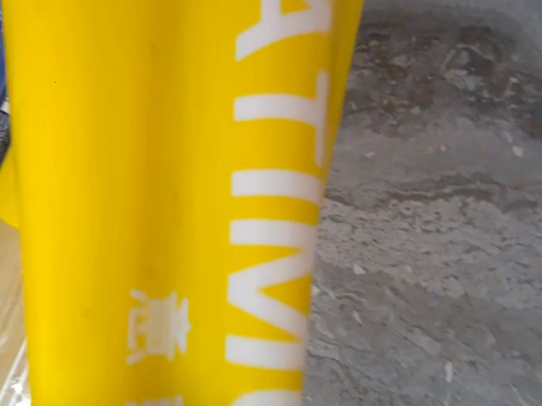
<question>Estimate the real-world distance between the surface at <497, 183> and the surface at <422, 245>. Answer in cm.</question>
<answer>3.4</answer>
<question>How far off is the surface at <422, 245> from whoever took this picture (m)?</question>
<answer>0.201</answer>
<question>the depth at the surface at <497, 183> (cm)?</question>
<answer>20.2</answer>
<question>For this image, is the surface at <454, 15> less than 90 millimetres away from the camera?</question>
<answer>nope</answer>
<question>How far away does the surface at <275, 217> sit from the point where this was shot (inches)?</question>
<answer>2.5</answer>
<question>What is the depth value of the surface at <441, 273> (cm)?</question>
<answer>19.9</answer>
